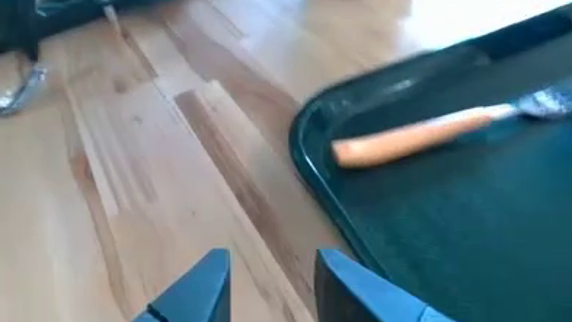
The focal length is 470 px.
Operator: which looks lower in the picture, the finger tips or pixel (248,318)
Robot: pixel (248,318)
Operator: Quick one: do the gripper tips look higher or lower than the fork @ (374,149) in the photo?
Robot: lower
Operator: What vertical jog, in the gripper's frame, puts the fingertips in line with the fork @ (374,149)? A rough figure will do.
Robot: down: 3 cm
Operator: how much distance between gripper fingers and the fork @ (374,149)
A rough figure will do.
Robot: 23 cm
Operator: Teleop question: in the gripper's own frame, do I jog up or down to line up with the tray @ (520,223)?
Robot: down
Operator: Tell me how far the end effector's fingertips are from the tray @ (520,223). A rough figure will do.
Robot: 23 cm
